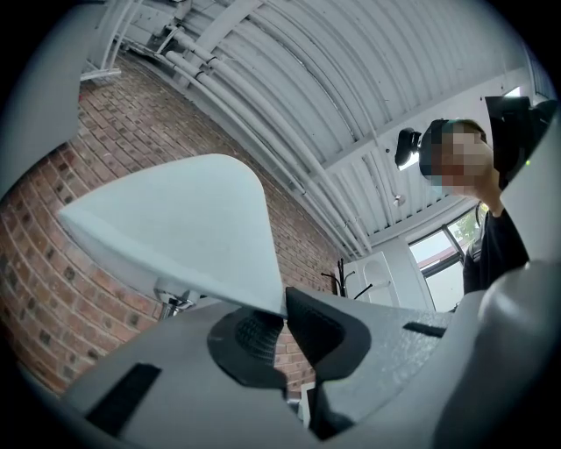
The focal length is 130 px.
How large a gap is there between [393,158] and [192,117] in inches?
89.23

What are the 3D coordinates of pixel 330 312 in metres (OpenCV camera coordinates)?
(0.028, 0.051, 0.065)

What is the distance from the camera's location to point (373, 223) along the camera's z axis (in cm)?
221.9

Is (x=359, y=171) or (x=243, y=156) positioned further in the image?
(x=359, y=171)

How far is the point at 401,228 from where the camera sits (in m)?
2.025

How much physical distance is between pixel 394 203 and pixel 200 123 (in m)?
2.252

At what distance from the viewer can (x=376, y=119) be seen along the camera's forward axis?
108.8 centimetres

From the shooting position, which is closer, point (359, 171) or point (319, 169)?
point (319, 169)

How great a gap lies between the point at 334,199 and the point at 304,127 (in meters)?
0.953

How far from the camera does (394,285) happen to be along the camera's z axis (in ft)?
2.882

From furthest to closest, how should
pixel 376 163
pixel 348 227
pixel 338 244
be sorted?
1. pixel 338 244
2. pixel 348 227
3. pixel 376 163

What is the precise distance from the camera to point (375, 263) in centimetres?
114.0

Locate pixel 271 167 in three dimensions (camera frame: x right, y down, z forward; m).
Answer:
(-0.115, -0.615, 1.403)

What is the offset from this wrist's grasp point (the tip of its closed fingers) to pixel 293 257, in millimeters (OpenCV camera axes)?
(81, 211, 902)

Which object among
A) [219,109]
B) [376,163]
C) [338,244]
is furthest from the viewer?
[338,244]

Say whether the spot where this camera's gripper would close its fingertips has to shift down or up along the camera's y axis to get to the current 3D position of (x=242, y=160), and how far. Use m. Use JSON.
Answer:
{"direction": "up", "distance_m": 0.603}

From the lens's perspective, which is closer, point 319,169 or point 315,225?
point 319,169

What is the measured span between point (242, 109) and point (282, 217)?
0.995 metres

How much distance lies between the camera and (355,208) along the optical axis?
6.609 ft

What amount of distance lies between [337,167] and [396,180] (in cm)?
107.8

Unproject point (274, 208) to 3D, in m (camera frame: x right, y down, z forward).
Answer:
(-0.059, -0.130, 1.126)

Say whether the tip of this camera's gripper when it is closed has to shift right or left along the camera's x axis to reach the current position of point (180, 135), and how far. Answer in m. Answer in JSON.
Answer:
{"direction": "left", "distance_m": 0.655}

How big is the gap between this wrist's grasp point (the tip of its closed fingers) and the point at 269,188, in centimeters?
117.1

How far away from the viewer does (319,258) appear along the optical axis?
137.0cm

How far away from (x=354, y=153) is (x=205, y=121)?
1.498 m

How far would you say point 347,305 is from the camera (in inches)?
2.77

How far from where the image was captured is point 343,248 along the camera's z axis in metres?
2.228
